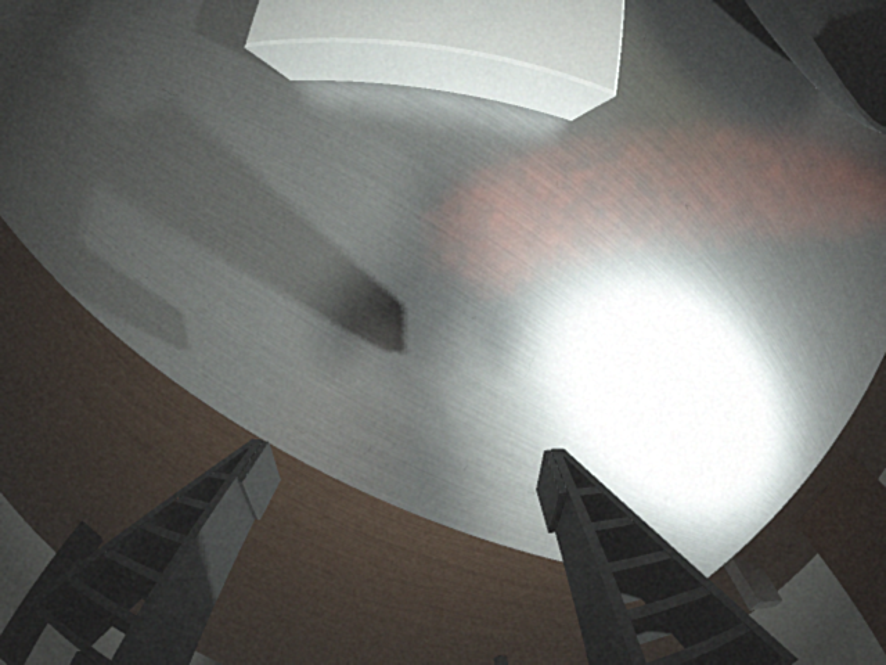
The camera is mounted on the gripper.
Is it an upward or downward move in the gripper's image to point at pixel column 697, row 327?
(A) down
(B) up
B
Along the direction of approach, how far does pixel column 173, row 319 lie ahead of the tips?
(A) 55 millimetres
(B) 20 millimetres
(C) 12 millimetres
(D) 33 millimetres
D
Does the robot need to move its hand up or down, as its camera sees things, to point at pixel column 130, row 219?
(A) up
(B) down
A
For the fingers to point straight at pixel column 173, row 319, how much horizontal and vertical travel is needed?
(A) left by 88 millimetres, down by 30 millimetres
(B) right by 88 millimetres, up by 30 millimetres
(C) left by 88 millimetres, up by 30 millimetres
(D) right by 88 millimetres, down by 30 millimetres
C
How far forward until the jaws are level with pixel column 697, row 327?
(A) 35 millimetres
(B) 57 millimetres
A
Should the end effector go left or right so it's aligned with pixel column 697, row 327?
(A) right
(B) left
A
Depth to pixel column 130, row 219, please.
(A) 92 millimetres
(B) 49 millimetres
A
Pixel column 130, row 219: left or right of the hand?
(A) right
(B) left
B
